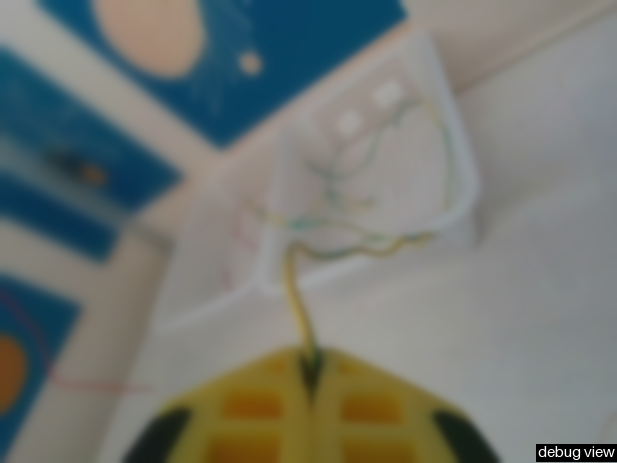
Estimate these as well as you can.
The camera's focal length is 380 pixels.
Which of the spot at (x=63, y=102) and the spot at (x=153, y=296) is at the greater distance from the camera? spot at (x=153, y=296)
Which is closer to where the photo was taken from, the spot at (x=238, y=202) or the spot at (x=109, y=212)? spot at (x=238, y=202)
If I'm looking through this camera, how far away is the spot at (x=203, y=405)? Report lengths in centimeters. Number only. 6.5
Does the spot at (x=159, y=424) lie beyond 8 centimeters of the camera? no
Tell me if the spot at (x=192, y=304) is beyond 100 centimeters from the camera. no
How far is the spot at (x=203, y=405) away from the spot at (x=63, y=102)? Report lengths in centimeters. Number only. 82.1
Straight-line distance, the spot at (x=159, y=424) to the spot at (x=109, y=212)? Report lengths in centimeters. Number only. 100.6
